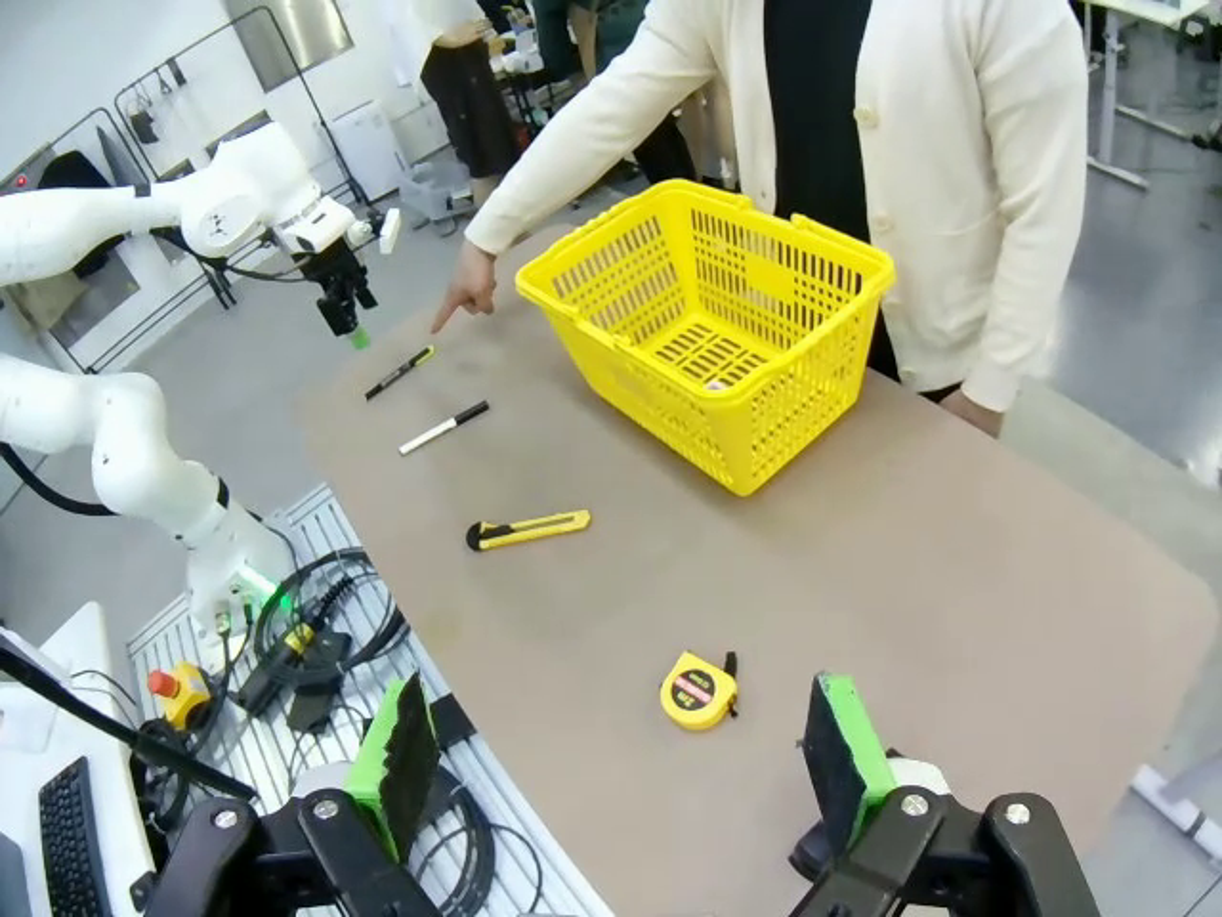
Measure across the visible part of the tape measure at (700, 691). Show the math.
Real size ~ 6.4 cm
Edge pixels: (661, 691), (736, 691)
Size in the image = 736 - 661 = 75 px
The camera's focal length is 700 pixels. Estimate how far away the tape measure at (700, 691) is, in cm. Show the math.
Distance from the camera = focal length * real size / size in the image = 700 * 6.4 / 75 = 59.7 cm
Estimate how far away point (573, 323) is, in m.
0.69
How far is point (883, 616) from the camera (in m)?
0.59
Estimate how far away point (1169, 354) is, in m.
1.72
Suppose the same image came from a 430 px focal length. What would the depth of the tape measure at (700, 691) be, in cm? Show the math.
Distance from the camera = focal length * real size / size in the image = 430 * 6.4 / 75 = 36.7 cm
